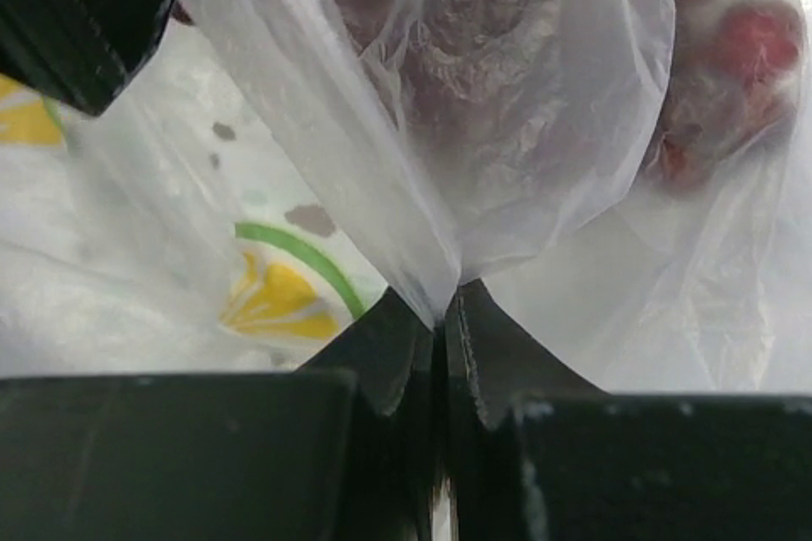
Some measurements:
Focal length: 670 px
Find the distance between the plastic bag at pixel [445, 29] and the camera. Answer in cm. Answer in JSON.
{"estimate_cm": 20.2}
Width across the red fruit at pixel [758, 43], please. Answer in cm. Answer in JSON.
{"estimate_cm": 2.3}
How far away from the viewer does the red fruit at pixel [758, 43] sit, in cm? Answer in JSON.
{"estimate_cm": 18.4}
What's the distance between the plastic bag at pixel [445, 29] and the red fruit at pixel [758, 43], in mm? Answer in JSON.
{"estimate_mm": 89}
